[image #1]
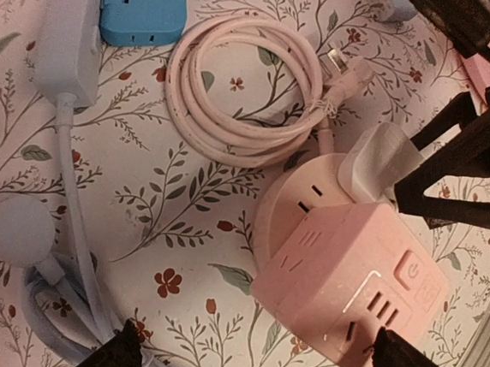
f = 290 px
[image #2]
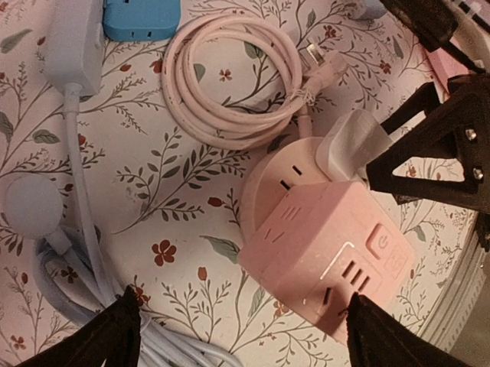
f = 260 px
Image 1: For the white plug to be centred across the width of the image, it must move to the right.
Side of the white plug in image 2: left.
